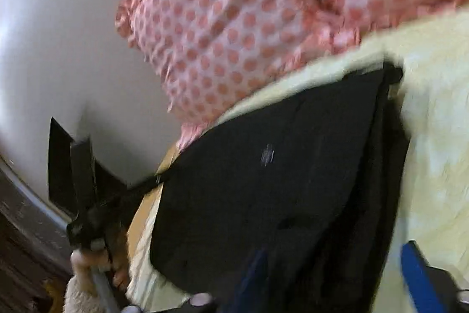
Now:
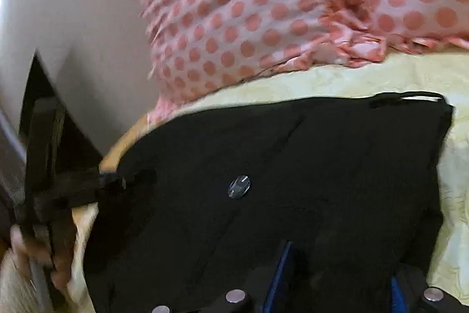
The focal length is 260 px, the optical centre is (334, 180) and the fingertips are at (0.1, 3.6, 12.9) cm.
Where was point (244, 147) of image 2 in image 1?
[258, 142]
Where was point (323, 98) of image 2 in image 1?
[317, 87]
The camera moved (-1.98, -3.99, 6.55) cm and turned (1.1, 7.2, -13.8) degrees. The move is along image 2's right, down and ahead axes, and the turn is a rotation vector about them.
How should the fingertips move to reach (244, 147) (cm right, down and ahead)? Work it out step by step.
Same point in image 1: (258, 142)
Lens distortion: too large to triangulate
Depth by eye: about 19.0 cm
Right of the camera: about -6.9 cm
Down from the camera: about -2.5 cm
Offset = (right, down, depth) - fingertips = (-6.9, -2.5, 19.0) - (0.1, 3.6, 12.9) = (-7.0, -6.1, 6.1) cm
Would the fingertips close on that exact spot? no
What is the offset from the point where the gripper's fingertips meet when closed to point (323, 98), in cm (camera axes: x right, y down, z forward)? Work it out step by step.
Same point in image 1: (317, 87)
Lens distortion: small
Without the rotation = (317, 87) rotated by (-1.1, -7.2, 13.8) degrees = (307, 86)
Parallax in x = 307 - 323 = -16 px
Pixels from centre = 307 - 334 = -27 px
Depth = (focal length * move right - pixels from centre * move ahead) / parallax = (260 * (-1.98) - (-27) * 6.55) / (-16) = (-514.8 - (-176.85)) / (-16) = -337.95 / (-16) = 21.1 cm
Right of the camera: about -1.0 cm
Down from the camera: about -6.9 cm
Offset = (right, down, depth) - fingertips = (-1.0, -6.9, 21.1) - (0.1, 3.6, 12.9) = (-1.1, -10.5, 8.2) cm
Would the fingertips close on that exact spot? no
